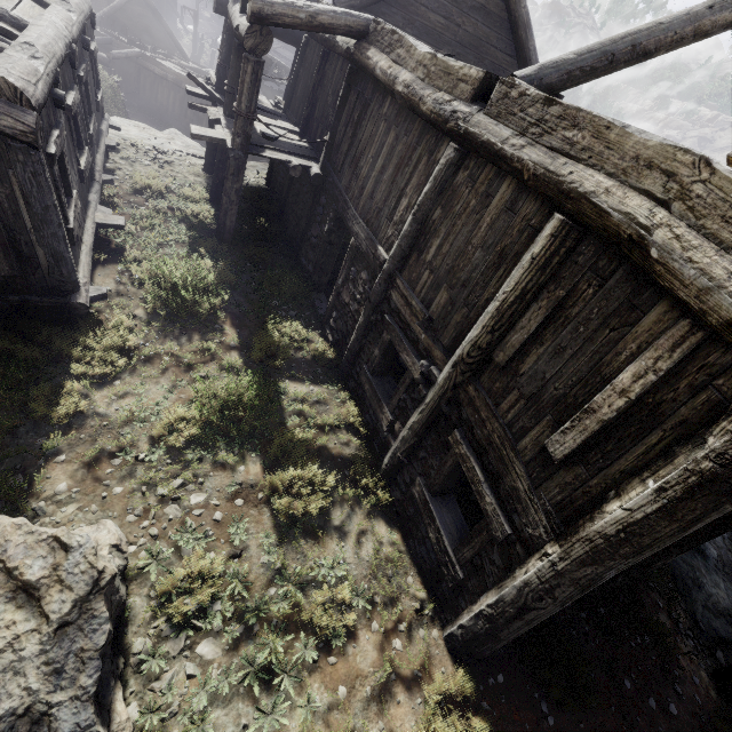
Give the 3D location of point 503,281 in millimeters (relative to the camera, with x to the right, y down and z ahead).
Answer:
(1677, -1023, 4453)

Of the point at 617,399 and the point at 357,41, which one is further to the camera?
the point at 357,41

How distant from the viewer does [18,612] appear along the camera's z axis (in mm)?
2947

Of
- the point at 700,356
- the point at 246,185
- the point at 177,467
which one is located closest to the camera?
the point at 700,356

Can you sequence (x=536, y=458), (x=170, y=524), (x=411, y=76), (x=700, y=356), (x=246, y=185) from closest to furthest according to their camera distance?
(x=700, y=356)
(x=536, y=458)
(x=170, y=524)
(x=411, y=76)
(x=246, y=185)

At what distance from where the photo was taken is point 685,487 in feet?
9.03

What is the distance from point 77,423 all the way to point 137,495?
1.49 meters

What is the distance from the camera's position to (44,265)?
573cm

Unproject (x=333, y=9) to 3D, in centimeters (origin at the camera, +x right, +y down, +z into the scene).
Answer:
(-65, -711, 730)

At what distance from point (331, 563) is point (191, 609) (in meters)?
1.77

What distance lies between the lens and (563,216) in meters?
3.76

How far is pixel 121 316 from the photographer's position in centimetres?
669

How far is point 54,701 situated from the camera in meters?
2.79

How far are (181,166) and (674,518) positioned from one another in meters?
15.4

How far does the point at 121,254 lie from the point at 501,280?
8253 millimetres

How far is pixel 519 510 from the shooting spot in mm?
4059

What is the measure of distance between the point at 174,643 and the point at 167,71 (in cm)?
3322

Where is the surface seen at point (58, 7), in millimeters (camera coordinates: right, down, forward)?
(-6280, -7332, 7484)

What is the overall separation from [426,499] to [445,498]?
32 cm

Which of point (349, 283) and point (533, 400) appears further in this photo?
point (349, 283)

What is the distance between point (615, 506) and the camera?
126 inches

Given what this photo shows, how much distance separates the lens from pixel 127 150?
12008mm

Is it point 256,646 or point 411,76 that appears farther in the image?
point 411,76
